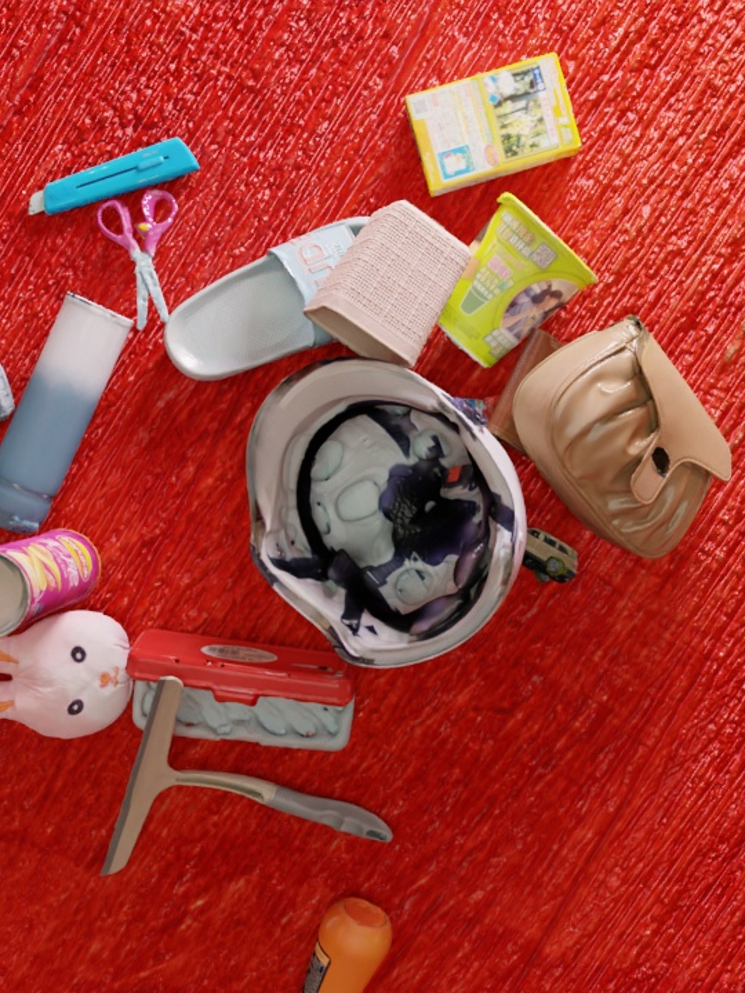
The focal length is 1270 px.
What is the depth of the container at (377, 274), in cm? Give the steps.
Edges: (439, 223), (349, 348)
True size parallel to the image plane: about 12.7 cm
Size in the image = sqrt((439 - 349)^2 + (348 - 223)^2) = 154 px
Distance = focal length * true size / size in the image = 1270 * 12.7 / 154 = 104.7 cm
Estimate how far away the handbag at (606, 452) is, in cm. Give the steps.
Edges: (543, 357), (683, 536)
True size parallel to the image plane: about 19.3 cm
Size in the image = sqrt((683 - 543)^2 + (536 - 357)^2) = 227 px
Distance = focal length * true size / size in the image = 1270 * 19.3 / 227 = 108.0 cm
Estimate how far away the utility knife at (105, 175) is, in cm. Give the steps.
Edges: (28, 210), (192, 152)
True size parallel to the image plane: about 15.6 cm
Size in the image = sqrt((192 - 28)^2 + (210 - 152)^2) = 174 px
Distance = focal length * true size / size in the image = 1270 * 15.6 / 174 = 113.9 cm
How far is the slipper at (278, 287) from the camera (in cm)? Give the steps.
Edges: (174, 365), (367, 218)
True size parallel to the image plane: about 21.3 cm
Size in the image = sqrt((367 - 174)^2 + (365 - 218)^2) = 243 px
Distance = focal length * true size / size in the image = 1270 * 21.3 / 243 = 111.3 cm
